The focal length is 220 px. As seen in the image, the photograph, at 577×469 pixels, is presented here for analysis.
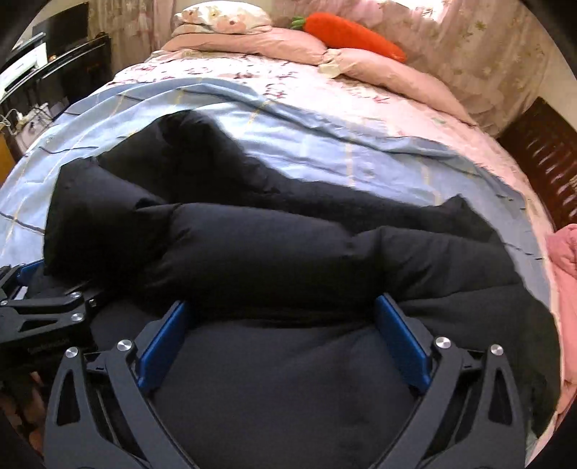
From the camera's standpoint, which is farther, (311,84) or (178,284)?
(311,84)

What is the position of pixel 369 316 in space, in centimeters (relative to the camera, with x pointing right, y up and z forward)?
(4.8, -4.7, 11.6)

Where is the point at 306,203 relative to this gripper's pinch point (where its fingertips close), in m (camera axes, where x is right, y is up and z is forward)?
(0.014, 0.059, 0.027)

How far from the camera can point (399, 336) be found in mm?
83

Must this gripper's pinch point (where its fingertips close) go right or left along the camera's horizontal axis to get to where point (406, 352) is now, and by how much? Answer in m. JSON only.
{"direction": "right", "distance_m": 0.050}

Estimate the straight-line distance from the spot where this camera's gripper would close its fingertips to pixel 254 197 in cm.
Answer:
6.9

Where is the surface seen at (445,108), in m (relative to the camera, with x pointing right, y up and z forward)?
(0.633, 0.500, 0.596)

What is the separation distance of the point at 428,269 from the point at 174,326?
5.34 inches

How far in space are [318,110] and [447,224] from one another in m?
0.306

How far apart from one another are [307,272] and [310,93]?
1.468ft

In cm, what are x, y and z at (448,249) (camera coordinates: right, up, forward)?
(10.0, -0.9, 11.0)

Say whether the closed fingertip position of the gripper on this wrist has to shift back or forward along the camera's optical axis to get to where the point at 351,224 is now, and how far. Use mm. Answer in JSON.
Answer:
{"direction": "forward", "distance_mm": 29}

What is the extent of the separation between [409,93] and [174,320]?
86.6 cm

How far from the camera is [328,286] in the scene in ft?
0.349

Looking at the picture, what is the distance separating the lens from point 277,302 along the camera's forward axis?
108 millimetres

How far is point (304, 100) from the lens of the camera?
377 millimetres

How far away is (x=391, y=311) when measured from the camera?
9.5 cm

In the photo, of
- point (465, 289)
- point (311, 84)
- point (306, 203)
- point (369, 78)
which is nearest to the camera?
point (465, 289)

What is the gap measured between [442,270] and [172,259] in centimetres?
15.0

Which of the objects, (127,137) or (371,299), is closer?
(371,299)

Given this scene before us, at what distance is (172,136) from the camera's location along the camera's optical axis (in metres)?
0.147

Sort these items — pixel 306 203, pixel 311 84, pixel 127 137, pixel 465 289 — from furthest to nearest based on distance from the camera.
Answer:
pixel 311 84, pixel 127 137, pixel 306 203, pixel 465 289

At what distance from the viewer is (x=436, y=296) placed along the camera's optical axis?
0.338 ft

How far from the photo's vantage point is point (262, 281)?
104 mm

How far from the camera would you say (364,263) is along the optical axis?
10.6 cm

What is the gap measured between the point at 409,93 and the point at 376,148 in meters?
0.507

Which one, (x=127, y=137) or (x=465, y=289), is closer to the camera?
(x=465, y=289)
